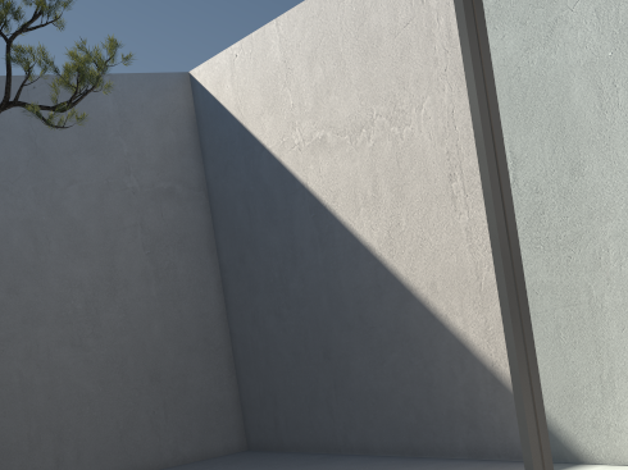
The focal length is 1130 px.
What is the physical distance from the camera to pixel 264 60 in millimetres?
7368

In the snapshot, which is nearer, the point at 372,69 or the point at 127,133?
the point at 372,69

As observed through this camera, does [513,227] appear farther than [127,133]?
No

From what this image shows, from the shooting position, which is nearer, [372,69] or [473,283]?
[473,283]

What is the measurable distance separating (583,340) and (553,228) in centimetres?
19

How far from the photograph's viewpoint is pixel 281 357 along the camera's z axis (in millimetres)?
7542

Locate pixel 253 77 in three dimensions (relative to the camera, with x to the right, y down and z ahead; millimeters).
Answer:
(-398, -1022, 7510)

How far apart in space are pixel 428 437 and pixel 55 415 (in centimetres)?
259

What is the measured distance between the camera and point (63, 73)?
11.5 ft

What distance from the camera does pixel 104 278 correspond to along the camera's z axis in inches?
303

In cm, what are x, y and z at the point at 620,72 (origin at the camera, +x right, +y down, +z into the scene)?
(54, -28, 203)

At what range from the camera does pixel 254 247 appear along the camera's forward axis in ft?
25.3

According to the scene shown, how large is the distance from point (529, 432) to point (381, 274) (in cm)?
471

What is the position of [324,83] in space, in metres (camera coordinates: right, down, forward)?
(0.06, -0.89, 6.82)

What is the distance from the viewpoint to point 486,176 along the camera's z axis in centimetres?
183

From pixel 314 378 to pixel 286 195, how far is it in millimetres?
1186

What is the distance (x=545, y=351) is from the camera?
185 cm

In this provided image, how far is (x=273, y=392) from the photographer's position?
25.2ft

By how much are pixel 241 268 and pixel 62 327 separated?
4.24ft

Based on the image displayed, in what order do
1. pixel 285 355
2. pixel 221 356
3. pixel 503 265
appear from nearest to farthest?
pixel 503 265, pixel 285 355, pixel 221 356

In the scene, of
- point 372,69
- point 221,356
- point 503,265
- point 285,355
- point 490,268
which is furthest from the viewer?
point 221,356

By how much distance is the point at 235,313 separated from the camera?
8.02 metres

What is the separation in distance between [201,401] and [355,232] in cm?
201
